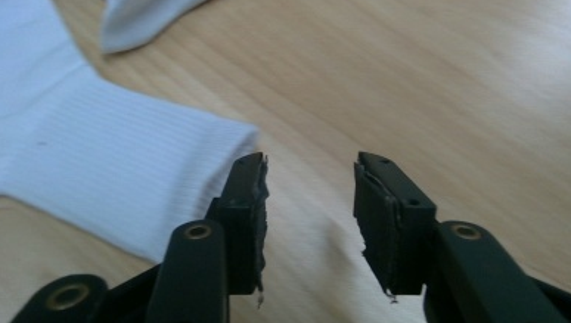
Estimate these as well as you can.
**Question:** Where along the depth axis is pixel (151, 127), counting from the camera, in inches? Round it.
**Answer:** ~6 in

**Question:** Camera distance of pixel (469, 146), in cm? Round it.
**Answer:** ~15 cm

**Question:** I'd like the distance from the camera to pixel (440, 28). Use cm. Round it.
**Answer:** ~19 cm

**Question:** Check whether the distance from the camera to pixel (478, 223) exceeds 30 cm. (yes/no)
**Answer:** no

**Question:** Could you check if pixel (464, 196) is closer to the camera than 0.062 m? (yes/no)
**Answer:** no

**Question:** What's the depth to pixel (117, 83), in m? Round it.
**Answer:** ~0.17 m

